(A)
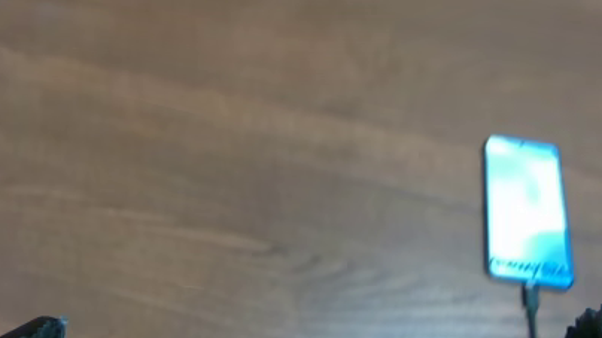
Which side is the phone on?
right
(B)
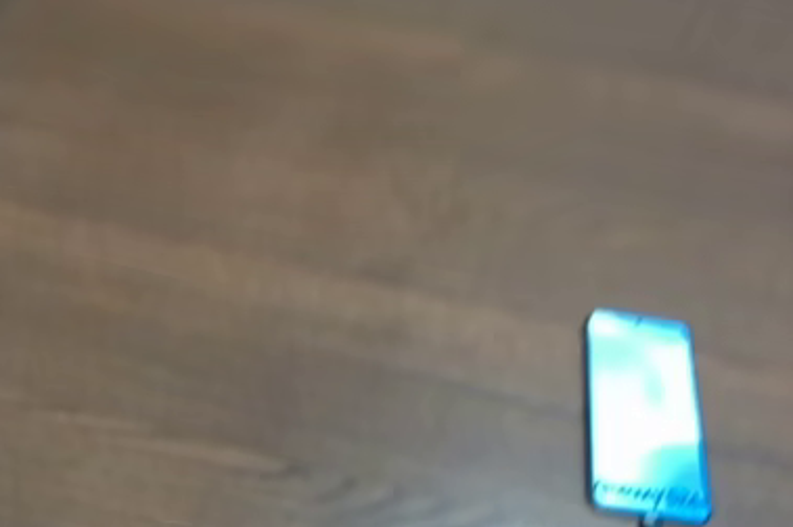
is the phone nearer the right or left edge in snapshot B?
right
